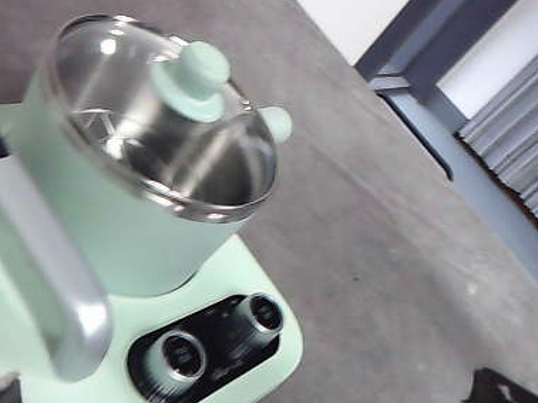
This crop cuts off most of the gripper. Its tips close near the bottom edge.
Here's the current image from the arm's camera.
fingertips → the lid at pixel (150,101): 296 mm
